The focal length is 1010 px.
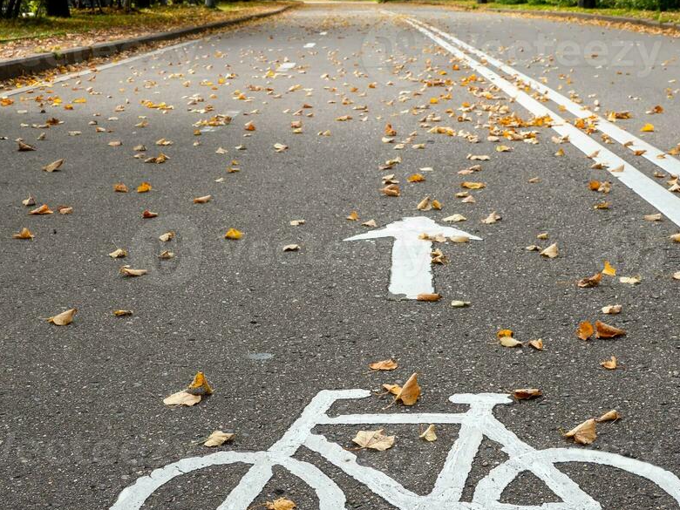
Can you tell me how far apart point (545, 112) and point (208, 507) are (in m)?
7.22

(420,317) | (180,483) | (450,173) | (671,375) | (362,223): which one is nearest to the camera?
(180,483)

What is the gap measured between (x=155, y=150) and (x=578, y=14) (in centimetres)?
2365

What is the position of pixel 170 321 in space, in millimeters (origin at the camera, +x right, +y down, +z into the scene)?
(-629, 247, 3775)

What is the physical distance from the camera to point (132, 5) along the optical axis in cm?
3453

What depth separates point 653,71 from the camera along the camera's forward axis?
502 inches

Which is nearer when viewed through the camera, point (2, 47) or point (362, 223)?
point (362, 223)

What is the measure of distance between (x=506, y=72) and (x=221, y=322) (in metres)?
10.1

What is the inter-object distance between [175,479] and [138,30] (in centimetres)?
2103

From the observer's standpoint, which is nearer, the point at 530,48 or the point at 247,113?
the point at 247,113

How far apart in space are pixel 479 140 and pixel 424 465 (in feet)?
17.7

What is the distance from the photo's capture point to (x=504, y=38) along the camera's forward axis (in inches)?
812

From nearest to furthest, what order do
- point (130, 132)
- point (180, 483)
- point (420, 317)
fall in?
point (180, 483), point (420, 317), point (130, 132)

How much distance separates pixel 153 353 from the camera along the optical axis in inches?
135

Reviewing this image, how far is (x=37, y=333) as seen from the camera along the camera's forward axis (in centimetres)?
369

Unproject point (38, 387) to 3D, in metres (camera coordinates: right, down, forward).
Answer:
(-0.94, 0.41, 3.17)

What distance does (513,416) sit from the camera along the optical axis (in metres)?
2.82

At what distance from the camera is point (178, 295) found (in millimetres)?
4087

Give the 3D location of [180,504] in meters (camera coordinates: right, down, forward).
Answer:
(-0.38, 0.59, 2.41)

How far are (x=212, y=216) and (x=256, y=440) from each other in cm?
289

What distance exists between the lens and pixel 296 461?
2582 millimetres

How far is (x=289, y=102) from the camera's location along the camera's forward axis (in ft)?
34.6

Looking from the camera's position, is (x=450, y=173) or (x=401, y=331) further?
(x=450, y=173)
